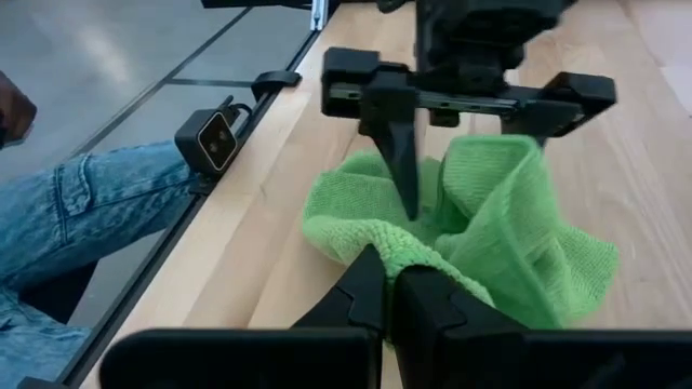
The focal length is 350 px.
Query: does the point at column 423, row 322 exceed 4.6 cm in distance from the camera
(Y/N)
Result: Y
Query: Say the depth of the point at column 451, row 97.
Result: 22.6 cm
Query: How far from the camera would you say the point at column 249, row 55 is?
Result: 230.8 cm
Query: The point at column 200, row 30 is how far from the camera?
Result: 271.4 cm
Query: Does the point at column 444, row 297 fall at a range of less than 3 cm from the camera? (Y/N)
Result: N
